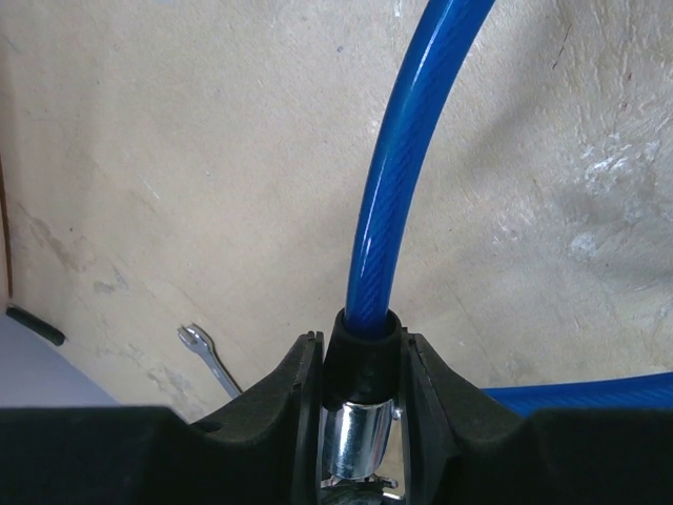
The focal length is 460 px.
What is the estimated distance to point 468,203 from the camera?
0.191 m

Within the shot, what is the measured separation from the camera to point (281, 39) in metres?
0.188

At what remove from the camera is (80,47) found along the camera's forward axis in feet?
0.816

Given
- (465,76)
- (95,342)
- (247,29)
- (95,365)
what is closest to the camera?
(465,76)

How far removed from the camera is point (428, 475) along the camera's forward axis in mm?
78

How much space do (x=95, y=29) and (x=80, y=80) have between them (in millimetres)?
41

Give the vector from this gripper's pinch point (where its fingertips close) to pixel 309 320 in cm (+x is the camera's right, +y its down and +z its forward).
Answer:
(-2.7, 1.6, 15.5)

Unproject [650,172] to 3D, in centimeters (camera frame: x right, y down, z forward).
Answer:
(10.8, -2.8, 14.8)

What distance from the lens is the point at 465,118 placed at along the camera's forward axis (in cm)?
17.0

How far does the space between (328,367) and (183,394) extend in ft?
1.398

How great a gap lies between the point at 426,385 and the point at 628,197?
11.7cm

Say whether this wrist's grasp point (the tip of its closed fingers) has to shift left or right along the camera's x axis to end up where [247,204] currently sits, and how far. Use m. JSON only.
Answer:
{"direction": "left", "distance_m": 0.059}

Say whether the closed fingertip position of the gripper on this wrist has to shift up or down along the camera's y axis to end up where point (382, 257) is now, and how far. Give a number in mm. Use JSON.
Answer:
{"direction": "up", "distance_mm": 27}

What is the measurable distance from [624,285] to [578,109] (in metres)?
0.078

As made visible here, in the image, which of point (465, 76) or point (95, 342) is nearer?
point (465, 76)

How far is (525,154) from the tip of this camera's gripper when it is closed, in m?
0.091

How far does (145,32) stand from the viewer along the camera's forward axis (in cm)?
22.1

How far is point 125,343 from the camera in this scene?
49.2 cm

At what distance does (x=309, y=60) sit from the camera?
187 mm

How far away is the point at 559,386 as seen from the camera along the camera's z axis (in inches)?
5.90

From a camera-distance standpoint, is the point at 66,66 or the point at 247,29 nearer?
the point at 247,29

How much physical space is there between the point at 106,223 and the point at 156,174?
0.095 m

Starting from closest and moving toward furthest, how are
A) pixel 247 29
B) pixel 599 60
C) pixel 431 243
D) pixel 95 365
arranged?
pixel 599 60, pixel 247 29, pixel 431 243, pixel 95 365

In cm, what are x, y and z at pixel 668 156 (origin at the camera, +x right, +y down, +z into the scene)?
(11.0, -3.2, 14.3)

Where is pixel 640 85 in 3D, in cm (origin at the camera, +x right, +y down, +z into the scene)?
(9.5, -5.2, 13.5)

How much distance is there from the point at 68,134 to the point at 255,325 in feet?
0.572

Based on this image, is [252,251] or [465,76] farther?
[252,251]
